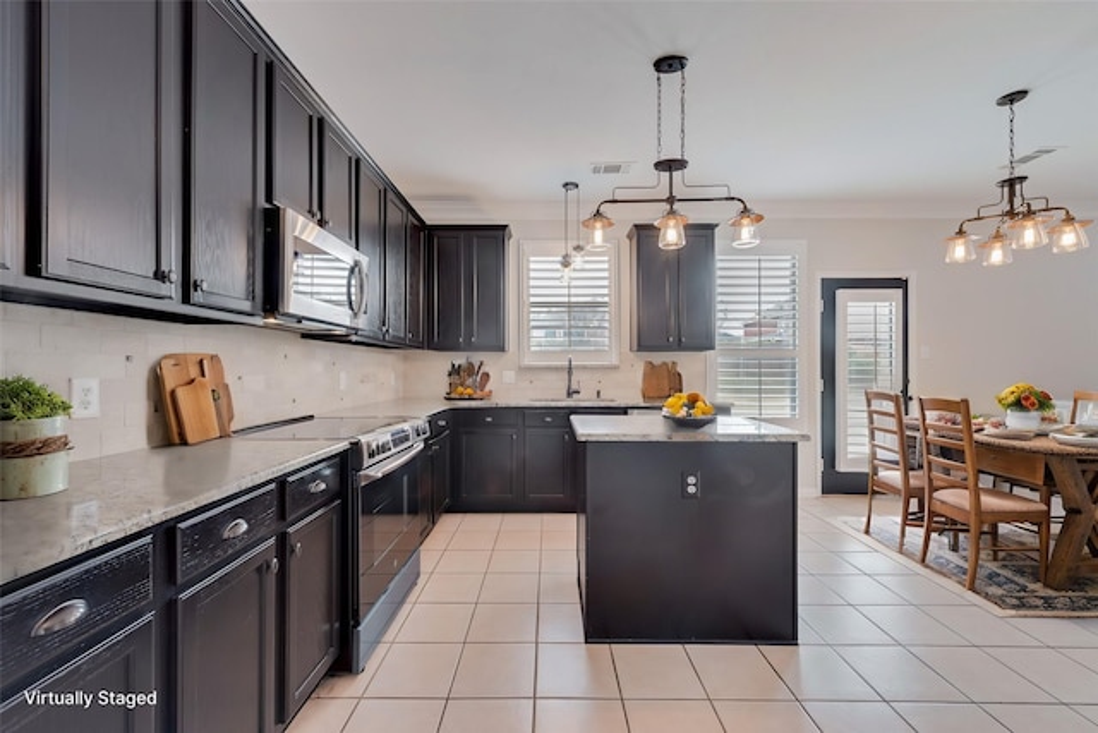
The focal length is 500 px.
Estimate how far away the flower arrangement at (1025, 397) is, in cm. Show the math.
Opposite edges: (996, 397), (1053, 399)
Physical size ≈ 36.1 cm
Apparent size = √((1053 − 996)² + (399 − 397)²) = 57 px
Depth = focal length × physical size ÷ apparent size = 500 × 36.1 ÷ 57 = 316.7 cm
